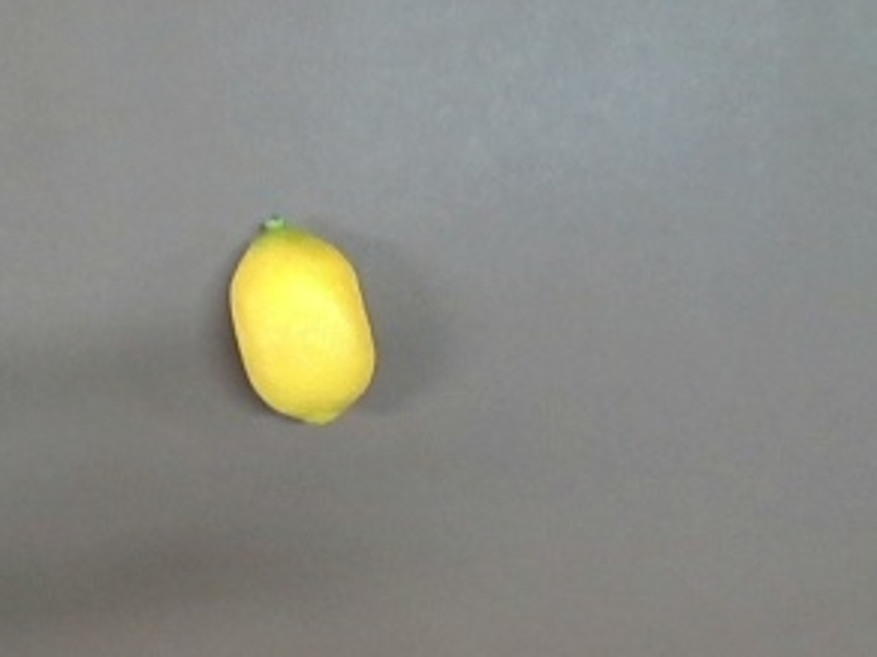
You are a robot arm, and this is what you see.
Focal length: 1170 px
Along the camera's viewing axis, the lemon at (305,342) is 504 mm out.
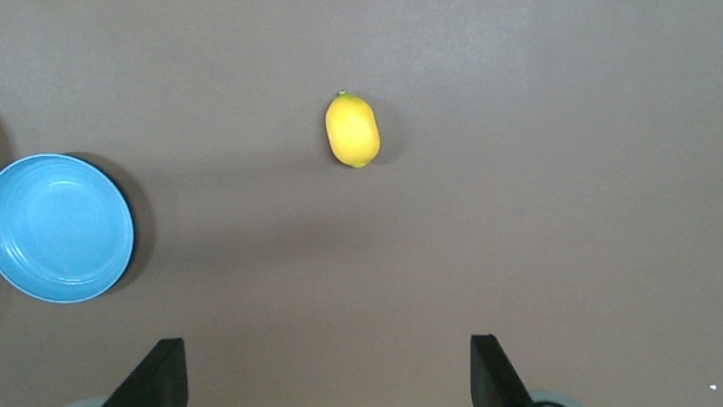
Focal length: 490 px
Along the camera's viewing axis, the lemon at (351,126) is 556 mm out.
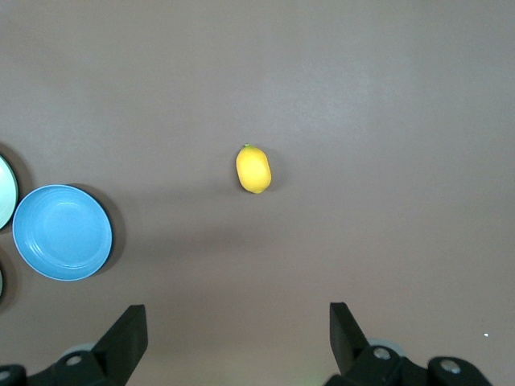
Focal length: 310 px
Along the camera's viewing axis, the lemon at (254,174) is 556 mm out.
